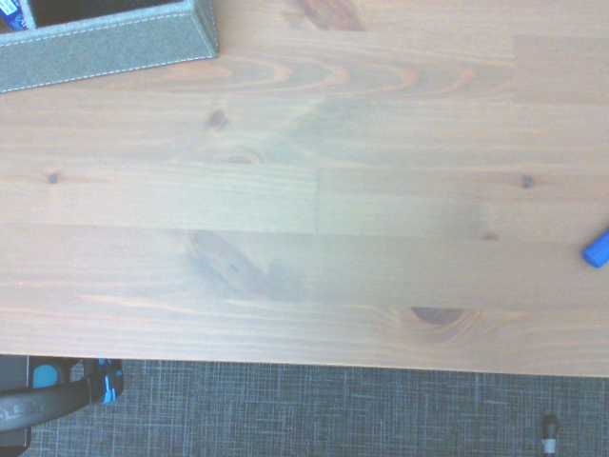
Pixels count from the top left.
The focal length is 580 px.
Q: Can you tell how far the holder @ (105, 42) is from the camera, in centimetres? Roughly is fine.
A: ~34 cm
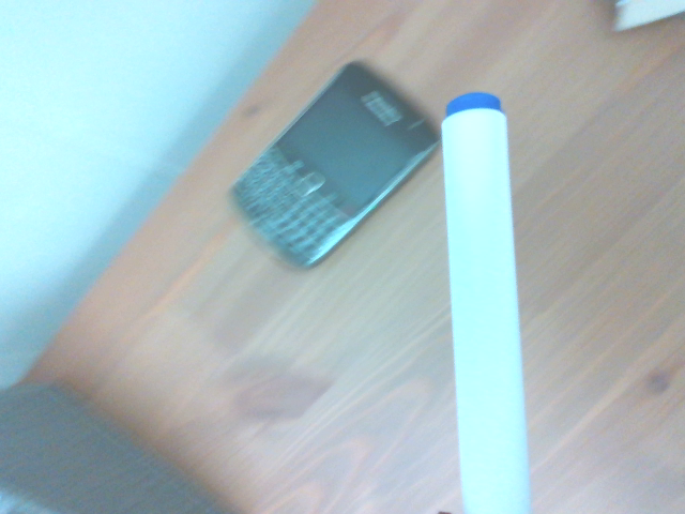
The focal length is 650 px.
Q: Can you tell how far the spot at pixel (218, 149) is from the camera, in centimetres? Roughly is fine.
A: ~33 cm
